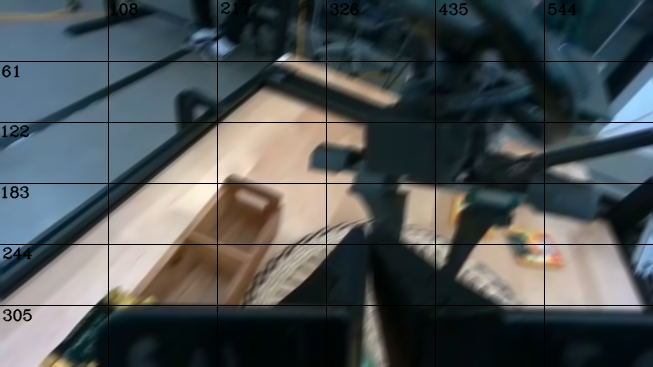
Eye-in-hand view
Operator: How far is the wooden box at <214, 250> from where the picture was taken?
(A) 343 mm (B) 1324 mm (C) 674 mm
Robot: A
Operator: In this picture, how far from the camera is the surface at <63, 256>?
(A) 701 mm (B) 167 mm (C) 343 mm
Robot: C
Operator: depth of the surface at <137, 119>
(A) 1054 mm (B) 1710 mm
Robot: B
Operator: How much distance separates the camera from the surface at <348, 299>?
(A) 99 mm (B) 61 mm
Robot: B
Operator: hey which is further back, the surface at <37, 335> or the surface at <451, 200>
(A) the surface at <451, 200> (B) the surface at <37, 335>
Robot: A
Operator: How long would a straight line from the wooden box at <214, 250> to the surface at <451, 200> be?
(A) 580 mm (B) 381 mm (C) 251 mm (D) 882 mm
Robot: B
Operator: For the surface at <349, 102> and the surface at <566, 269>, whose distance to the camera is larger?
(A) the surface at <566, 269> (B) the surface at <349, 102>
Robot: B
